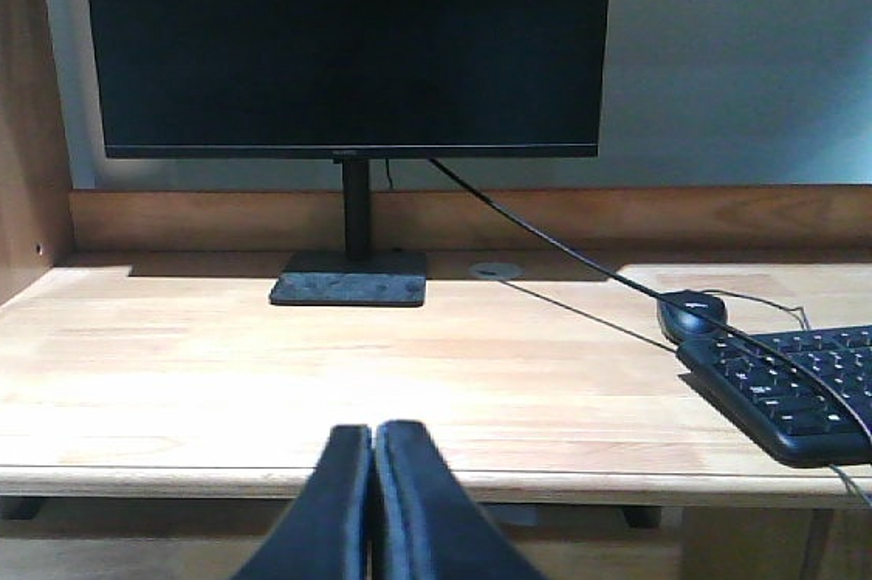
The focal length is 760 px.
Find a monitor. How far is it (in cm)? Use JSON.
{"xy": [347, 50], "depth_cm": 81.5}
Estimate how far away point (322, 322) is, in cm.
80.1
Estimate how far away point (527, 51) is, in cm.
80.6
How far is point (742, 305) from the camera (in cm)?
83.6
